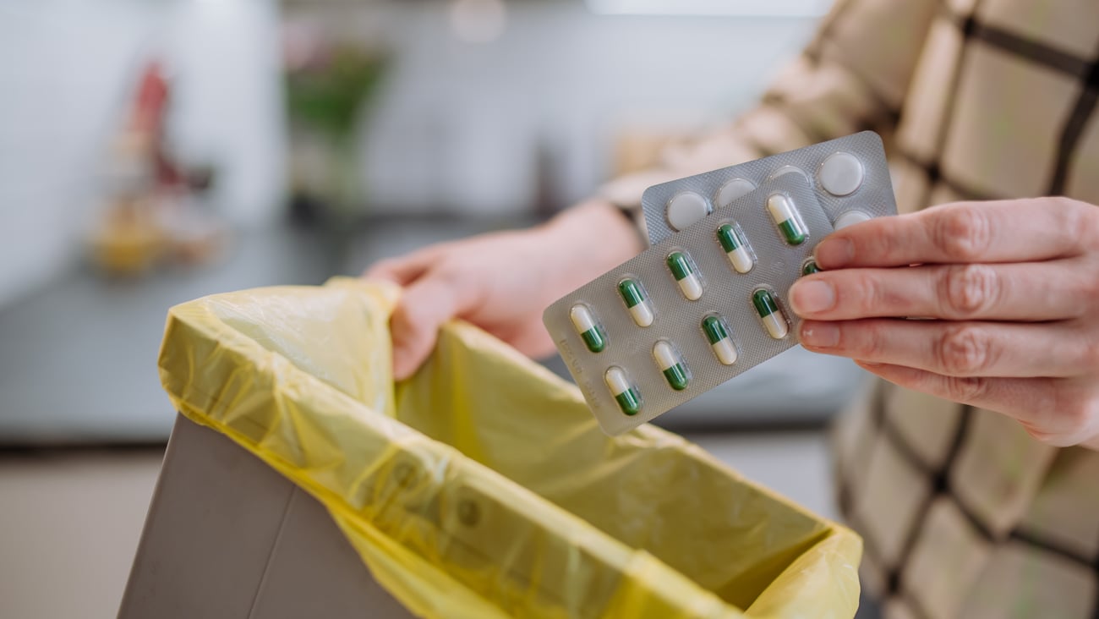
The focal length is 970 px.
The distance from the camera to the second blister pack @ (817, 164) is 303 millimetres.
